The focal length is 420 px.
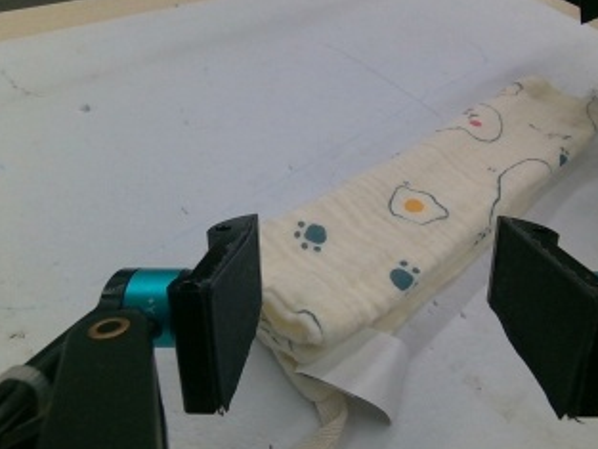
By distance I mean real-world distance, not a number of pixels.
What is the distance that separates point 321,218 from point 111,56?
206 millimetres

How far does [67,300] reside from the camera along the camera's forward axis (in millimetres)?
180

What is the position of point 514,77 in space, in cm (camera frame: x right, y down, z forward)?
(19.2, -13.1, 35.2)

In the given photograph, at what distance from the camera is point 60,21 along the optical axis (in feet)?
1.046

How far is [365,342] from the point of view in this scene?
0.165m

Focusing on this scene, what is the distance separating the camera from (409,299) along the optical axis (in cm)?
18.7

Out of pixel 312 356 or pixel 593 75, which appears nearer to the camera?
pixel 312 356

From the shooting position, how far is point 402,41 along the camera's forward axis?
36.8 centimetres

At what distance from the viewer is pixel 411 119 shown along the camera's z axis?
11.49 inches

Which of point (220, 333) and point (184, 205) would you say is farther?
point (184, 205)

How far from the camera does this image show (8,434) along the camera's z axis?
0.061 meters

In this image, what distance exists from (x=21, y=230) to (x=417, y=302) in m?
0.184

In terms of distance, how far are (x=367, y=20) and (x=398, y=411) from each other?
349mm

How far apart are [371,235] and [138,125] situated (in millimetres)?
157

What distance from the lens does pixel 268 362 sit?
0.559ft

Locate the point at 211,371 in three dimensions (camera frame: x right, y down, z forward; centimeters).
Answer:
(-1.5, 2.6, 7.4)

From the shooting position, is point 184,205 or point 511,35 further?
point 511,35
